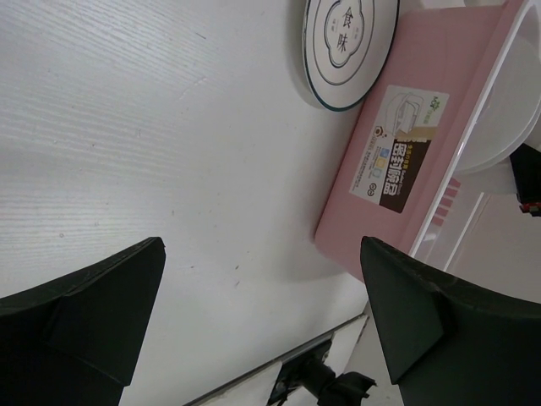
[INFO] range to the label @ (401, 152) from gripper tips (cm): 31.9
